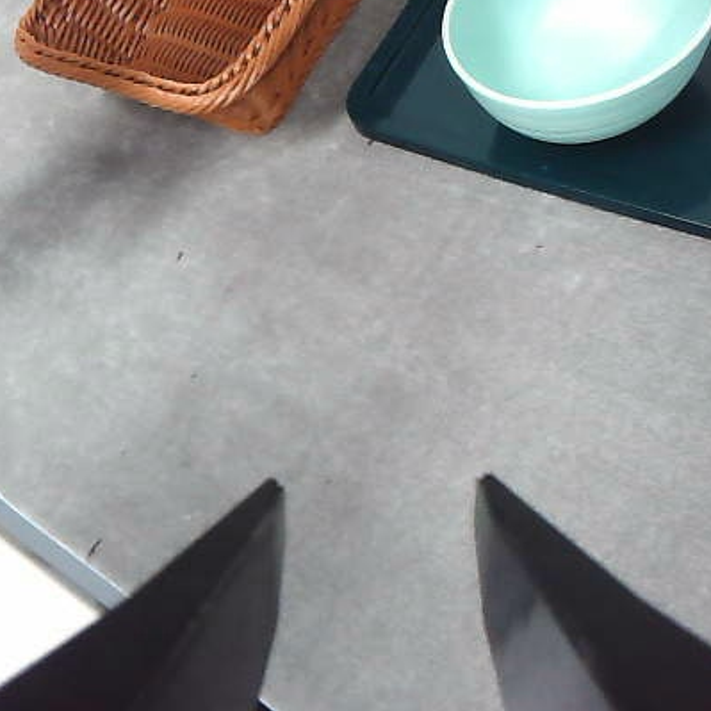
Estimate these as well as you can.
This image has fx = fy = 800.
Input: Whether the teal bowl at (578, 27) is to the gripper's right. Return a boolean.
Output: True
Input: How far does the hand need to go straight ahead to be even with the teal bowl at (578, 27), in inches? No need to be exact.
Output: 13 in.
